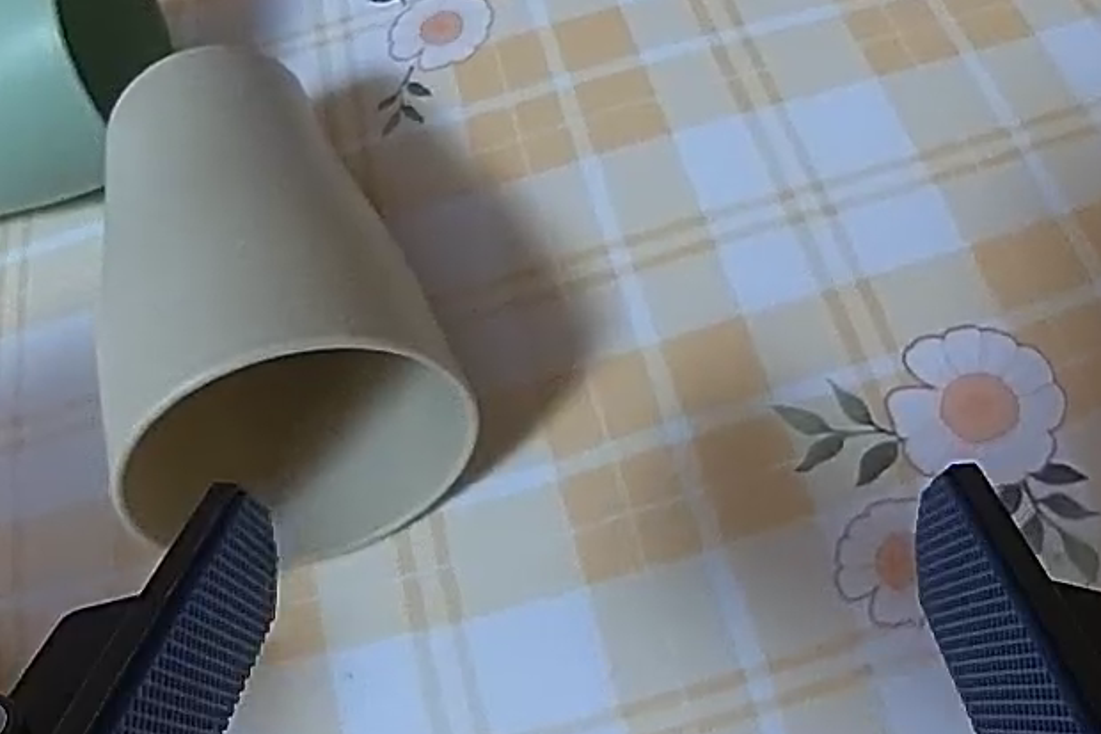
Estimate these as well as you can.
Q: Pulling the beige cup to centre it in the picture: is the trailing edge its right or left side?
A: left
Q: Starting from the centre of the picture, which direction leads toward the beige cup, right or left?
A: left
